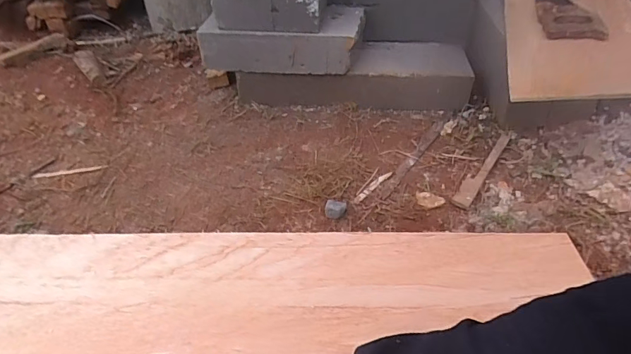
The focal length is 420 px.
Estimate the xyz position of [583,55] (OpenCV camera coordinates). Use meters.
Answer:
(0.506, -0.230, 0.789)

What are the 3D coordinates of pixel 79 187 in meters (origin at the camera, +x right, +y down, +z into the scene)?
(-0.498, 0.023, 0.882)

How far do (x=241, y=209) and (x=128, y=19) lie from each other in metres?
1.014

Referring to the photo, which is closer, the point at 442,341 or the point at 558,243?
the point at 442,341

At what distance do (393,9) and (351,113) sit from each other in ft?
0.983

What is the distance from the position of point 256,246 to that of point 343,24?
70.0 cm

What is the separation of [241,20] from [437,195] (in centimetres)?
58.2

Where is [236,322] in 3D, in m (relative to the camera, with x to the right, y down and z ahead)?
(-0.080, 0.146, 0.420)

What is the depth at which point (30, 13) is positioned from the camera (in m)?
1.366

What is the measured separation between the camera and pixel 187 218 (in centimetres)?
79.6

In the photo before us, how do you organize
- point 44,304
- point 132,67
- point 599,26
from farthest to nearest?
point 132,67
point 599,26
point 44,304

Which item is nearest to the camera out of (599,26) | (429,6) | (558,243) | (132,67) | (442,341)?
(442,341)

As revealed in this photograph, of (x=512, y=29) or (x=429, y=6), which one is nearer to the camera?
(x=512, y=29)

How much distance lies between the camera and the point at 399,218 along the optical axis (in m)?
0.799

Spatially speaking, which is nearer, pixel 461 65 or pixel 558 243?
pixel 558 243

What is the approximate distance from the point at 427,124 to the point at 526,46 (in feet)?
0.896

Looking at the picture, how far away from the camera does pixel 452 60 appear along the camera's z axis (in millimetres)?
1169

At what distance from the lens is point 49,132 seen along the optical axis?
1.023 m

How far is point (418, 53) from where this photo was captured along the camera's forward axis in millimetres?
1152

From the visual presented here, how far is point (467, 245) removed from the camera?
1.615 feet

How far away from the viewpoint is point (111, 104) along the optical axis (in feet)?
3.591

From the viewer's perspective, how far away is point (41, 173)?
36.21 inches

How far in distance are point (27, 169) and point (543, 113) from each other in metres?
1.176
